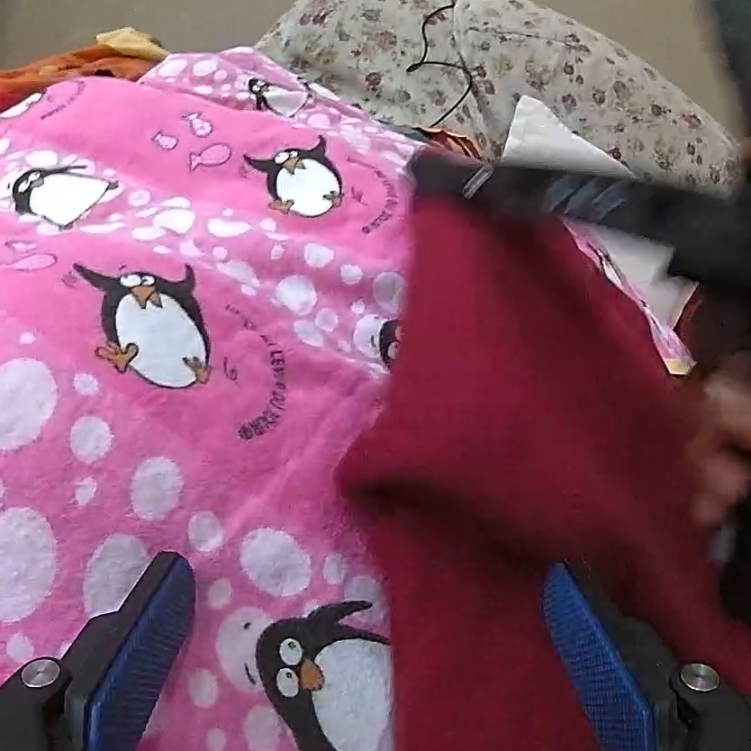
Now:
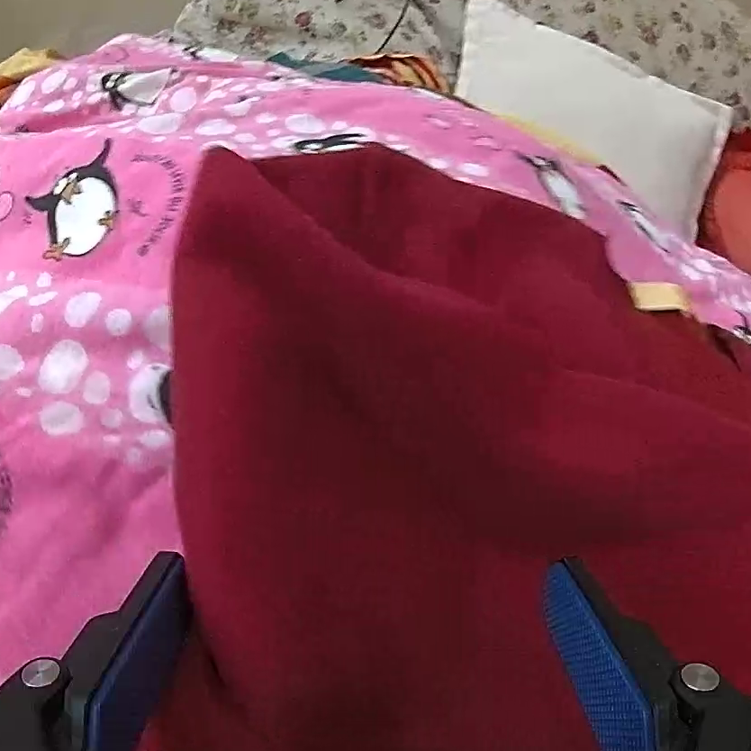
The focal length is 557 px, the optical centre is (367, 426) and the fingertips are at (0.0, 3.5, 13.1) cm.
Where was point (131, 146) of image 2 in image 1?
[342, 148]
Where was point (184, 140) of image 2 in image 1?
[382, 159]
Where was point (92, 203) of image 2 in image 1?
[316, 180]
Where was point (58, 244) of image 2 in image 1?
[281, 201]
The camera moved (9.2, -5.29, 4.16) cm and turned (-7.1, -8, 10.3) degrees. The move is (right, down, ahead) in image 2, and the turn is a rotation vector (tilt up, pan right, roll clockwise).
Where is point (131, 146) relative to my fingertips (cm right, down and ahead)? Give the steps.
Same point in image 1: (342, 148)
Lens distortion: too large to triangulate
Depth by eye ~ 19.5 cm
Right of the camera ~ -9.8 cm
Down from the camera ~ -11.7 cm
Offset = (right, down, depth) - fingertips = (-9.8, -11.7, 19.5) - (0.0, 3.5, 13.1) = (-9.8, -15.2, 6.4) cm
Would closing now pinch that exact spot? no
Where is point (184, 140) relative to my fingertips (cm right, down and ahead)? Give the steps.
Same point in image 1: (382, 159)
Lens distortion: too large to triangulate
Depth by eye ~ 20.3 cm
Right of the camera ~ -7.7 cm
Down from the camera ~ -12.1 cm
Offset = (right, down, depth) - fingertips = (-7.7, -12.1, 20.3) - (0.0, 3.5, 13.1) = (-7.7, -15.6, 7.2) cm
Would closing now pinch that exact spot? no
